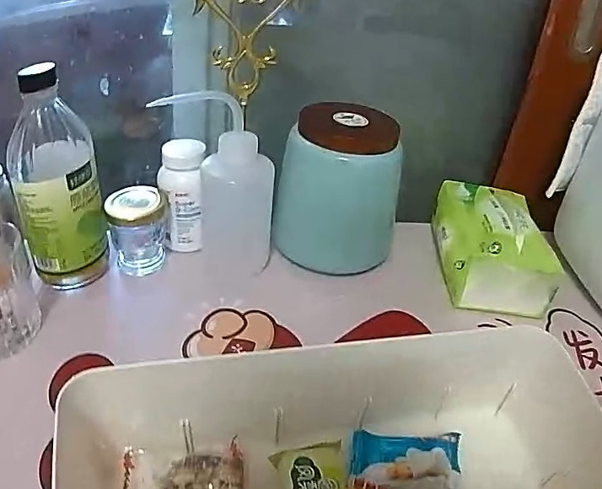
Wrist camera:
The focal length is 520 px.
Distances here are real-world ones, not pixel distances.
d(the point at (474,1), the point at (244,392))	44 cm
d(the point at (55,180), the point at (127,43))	15 cm
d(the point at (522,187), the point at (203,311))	40 cm
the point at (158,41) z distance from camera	44 cm
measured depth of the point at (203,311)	43 cm
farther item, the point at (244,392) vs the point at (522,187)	the point at (522,187)
